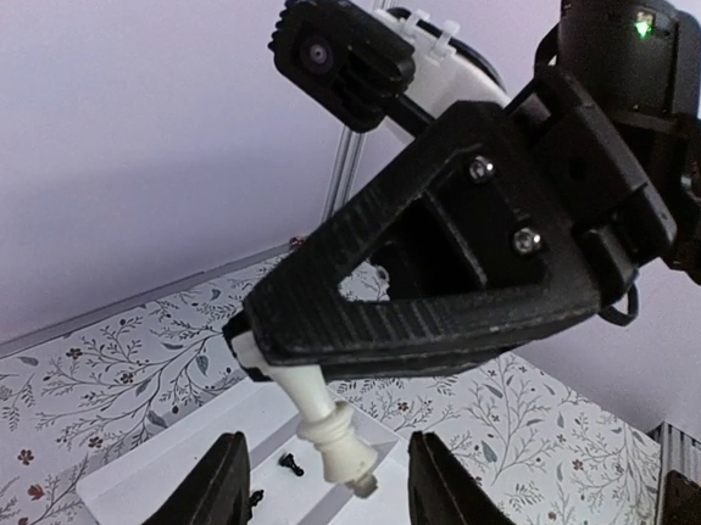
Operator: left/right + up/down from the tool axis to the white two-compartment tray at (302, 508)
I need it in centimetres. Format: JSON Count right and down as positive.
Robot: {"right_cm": -2.4, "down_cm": 27.0}
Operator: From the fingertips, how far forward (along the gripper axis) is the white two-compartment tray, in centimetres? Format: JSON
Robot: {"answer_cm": 12.6}
